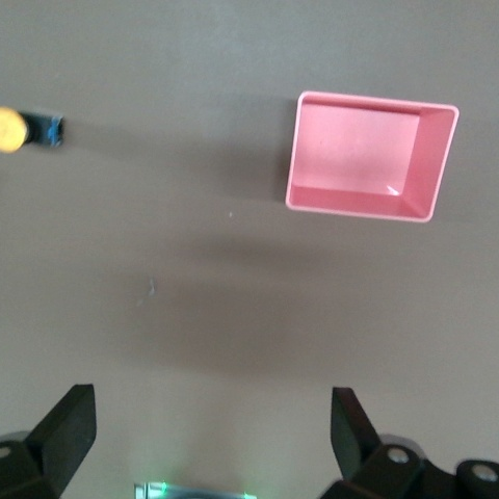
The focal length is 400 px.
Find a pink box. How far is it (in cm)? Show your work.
Position in the image: (372, 157)
Endpoints: (292, 149), (444, 165)
Apparent size = √((444 − 292)² + (165 − 149)²) = 153 px
Physical size ≈ 15.3 cm
Distance = focal length × physical size ÷ apparent size = 400 × 15.3 ÷ 153 = 40.0 cm
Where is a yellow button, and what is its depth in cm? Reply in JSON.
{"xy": [7, 128], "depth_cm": 37.1}
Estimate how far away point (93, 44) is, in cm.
41.4
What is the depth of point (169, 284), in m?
0.511
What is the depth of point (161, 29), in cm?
40.7
